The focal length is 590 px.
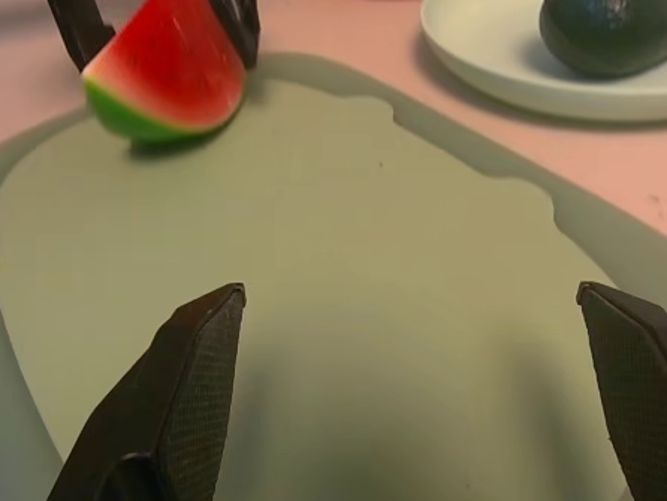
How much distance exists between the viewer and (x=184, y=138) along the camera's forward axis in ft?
0.860

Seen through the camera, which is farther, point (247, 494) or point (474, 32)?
point (474, 32)

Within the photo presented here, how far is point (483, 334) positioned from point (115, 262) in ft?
0.416

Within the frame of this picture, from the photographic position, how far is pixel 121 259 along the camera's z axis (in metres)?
0.208

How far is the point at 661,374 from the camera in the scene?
8.8cm

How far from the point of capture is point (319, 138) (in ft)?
0.825

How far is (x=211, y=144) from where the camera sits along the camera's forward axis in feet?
0.840

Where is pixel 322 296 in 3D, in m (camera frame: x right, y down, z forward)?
(-0.003, 0.015, 0.184)

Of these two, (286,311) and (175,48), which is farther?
(175,48)

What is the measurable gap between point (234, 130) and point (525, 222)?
0.133 meters

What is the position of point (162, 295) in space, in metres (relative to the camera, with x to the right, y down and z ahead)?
(-0.055, 0.015, 0.193)

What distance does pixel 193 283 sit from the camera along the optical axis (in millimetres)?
196

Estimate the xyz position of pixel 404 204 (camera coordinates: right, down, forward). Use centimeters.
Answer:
(2.6, -1.7, 21.3)

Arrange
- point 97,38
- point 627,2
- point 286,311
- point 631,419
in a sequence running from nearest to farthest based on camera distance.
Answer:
point 631,419, point 286,311, point 627,2, point 97,38

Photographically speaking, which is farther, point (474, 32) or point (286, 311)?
point (474, 32)

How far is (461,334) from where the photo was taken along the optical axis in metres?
0.167

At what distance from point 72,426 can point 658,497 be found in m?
0.141

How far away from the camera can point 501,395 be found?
15.1cm

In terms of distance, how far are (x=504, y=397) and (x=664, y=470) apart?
66 mm

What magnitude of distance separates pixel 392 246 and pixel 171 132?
10.7cm

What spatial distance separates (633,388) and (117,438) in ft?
0.273

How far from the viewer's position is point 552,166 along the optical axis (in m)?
0.222

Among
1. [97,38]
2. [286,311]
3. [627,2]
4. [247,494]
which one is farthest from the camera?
[97,38]
